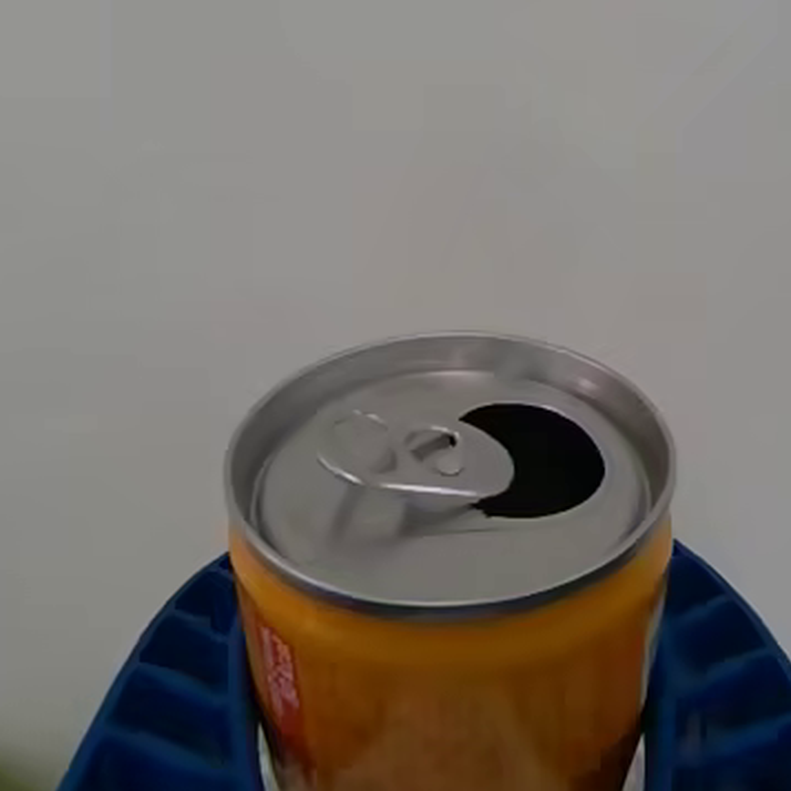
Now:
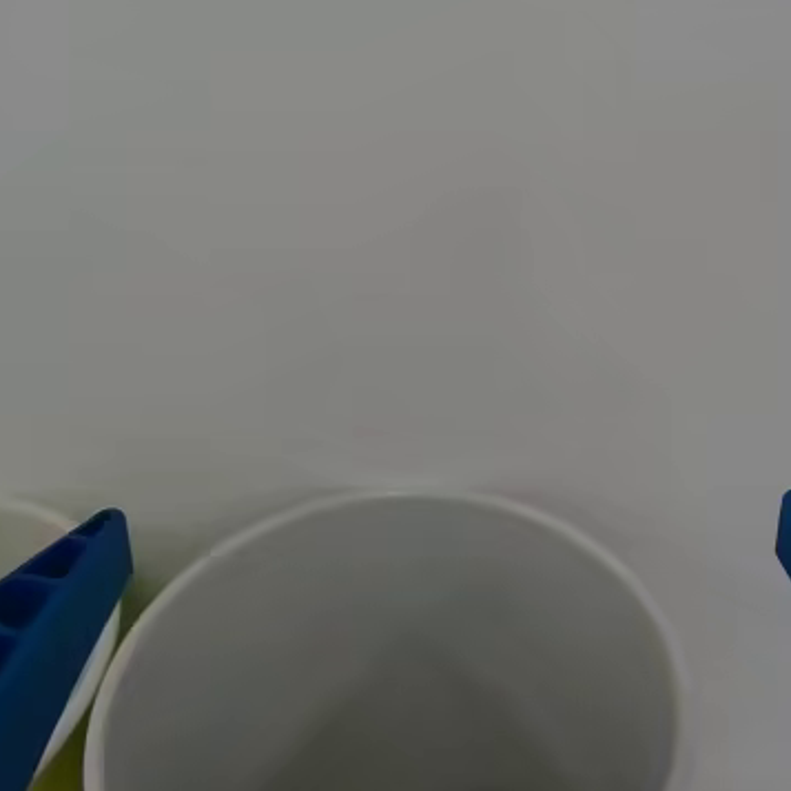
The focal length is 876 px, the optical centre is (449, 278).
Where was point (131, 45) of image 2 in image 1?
[15, 53]
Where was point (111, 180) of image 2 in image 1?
[0, 265]
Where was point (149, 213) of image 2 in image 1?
[62, 314]
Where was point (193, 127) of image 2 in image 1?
[121, 181]
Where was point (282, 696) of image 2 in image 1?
out of view
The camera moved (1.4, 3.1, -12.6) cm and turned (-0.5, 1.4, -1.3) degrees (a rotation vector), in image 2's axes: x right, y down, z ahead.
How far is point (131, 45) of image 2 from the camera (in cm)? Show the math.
Same point in image 1: (15, 53)
Lens distortion: small
With the camera's turn undone = (15, 53) rotated by (0.5, -1.4, 1.3) degrees = (-8, 32)
Parallax in x = -8 - 131 = -139 px
Pixels from centre = -8 - 449 = -457 px
Depth = (focal length · move right - pixels from centre · move ahead) / parallax = (876 · 1.4 - (-457) · (-12.6)) / (-139) = (1226.4 - 5758.2) / (-139) = -4531.8 / (-139) = 32.6 cm
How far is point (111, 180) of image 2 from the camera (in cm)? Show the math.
Same point in image 1: (0, 265)
Lens distortion: small
With the camera's turn undone = (0, 265) rotated by (0.5, -1.4, 1.3) degrees = (-27, 247)
Parallax in x = -27 - 111 = -138 px
Pixels from centre = -27 - 449 = -476 px
Depth = (focal length · move right - pixels from centre · move ahead) / parallax = (876 · 1.4 - (-476) · (-12.6)) / (-138) = (1226.4 - 5997.6) / (-138) = -4771.2 / (-138) = 34.6 cm
